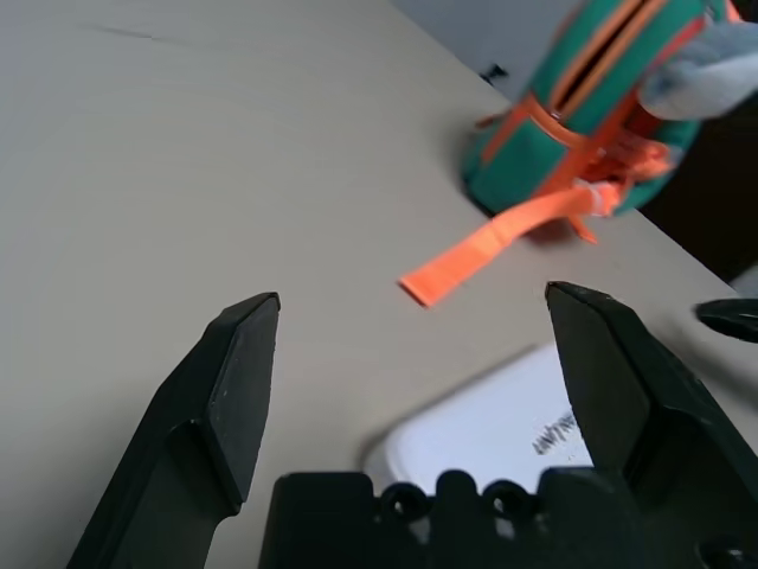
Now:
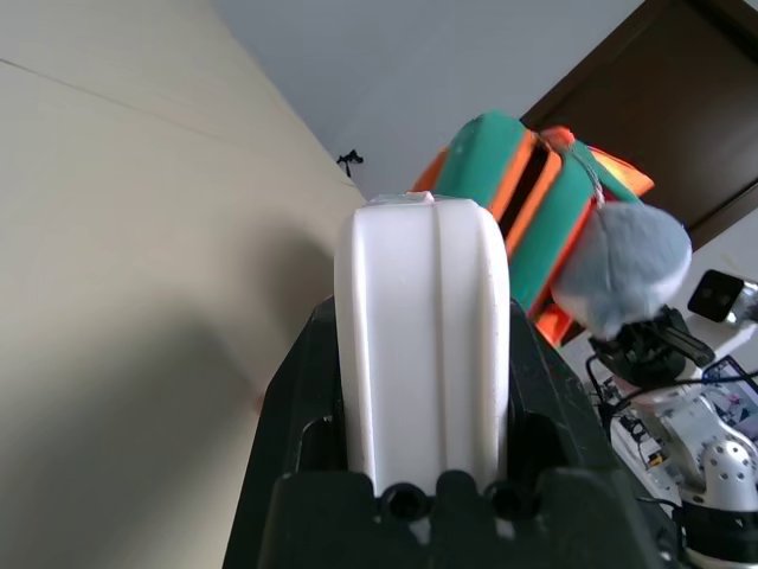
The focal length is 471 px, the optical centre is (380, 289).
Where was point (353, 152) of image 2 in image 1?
[496, 67]
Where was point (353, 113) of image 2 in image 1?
[488, 25]
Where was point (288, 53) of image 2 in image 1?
out of view
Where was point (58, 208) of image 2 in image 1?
[221, 154]
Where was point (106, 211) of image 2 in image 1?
[259, 152]
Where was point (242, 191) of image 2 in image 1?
[379, 118]
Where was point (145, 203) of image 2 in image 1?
[291, 141]
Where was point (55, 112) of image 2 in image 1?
[206, 75]
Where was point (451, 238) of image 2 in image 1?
moved
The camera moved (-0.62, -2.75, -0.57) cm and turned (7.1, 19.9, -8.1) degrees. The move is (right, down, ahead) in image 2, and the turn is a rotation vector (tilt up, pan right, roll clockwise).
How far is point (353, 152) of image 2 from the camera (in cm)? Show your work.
Match in image 1: (496, 67)
Lens distortion: small
Without the rotation = (496, 67) rotated by (-7.1, -19.9, 8.1) degrees = (353, 147)
Disparity in y = 147 − 152 = -5 px, too small to triangulate
Estimated depth ≈ 268.2 cm
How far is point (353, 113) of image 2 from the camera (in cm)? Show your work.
Match in image 1: (488, 25)
Lens distortion: small
Without the rotation = (488, 25) rotated by (-7.1, -19.9, 8.1) degrees = (350, 108)
Disparity in y = 108 − 113 = -5 px, too small to triangulate
Estimated depth ≈ 259.0 cm
